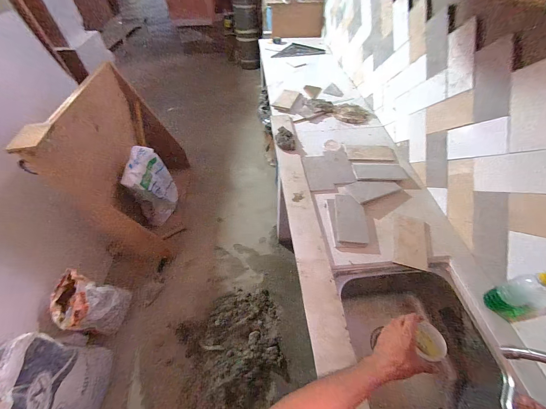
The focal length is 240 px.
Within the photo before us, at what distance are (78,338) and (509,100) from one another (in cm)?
186.9

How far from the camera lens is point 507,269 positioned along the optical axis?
0.66 meters

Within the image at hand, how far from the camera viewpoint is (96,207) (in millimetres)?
1543

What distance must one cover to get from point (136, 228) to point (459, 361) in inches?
73.93

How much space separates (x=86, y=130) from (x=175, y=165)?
952mm

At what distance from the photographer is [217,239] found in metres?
1.88

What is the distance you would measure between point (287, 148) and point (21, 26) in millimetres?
1988

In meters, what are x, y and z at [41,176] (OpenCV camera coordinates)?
(-1.241, -0.148, 1.261)

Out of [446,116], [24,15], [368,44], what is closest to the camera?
[446,116]

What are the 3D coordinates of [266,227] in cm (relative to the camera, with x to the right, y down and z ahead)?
(-5.1, 19.1, 199.0)

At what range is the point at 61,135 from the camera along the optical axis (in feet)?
4.08

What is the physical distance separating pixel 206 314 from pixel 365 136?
1322mm

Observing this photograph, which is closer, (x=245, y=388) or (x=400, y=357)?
(x=400, y=357)

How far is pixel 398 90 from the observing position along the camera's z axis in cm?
107.5

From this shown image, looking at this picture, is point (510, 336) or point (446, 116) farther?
point (446, 116)

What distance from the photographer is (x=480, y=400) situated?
607 millimetres

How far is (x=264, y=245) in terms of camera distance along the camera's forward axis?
1.73m

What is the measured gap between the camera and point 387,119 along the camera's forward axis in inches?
46.32

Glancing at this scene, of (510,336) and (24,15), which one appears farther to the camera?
(24,15)

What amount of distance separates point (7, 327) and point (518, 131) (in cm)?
205.4

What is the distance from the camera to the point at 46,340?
0.93 m

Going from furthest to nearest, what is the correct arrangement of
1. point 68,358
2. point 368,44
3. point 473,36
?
point 368,44, point 68,358, point 473,36

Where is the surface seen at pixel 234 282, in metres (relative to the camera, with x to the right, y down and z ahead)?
(-0.252, 0.514, 1.539)
